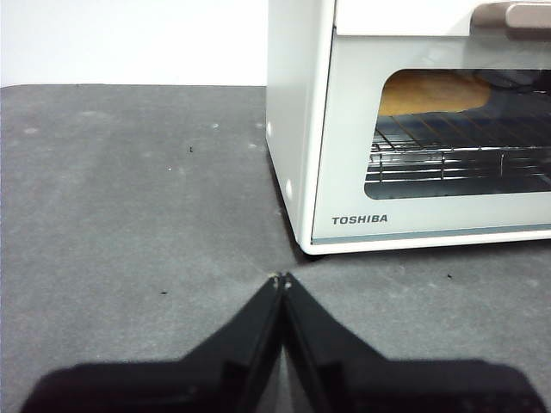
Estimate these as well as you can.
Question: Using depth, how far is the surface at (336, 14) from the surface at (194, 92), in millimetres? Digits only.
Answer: 512

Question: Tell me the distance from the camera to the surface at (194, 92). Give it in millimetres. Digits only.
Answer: 668

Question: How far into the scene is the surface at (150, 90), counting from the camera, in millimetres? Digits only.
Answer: 663

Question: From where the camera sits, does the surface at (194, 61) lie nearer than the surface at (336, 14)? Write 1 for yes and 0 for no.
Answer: 0

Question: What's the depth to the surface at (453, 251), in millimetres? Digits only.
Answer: 332

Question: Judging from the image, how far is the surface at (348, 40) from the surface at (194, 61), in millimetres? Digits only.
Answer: 539

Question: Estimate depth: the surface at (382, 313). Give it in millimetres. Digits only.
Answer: 272

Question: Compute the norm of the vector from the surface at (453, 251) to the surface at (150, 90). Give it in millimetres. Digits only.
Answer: 548

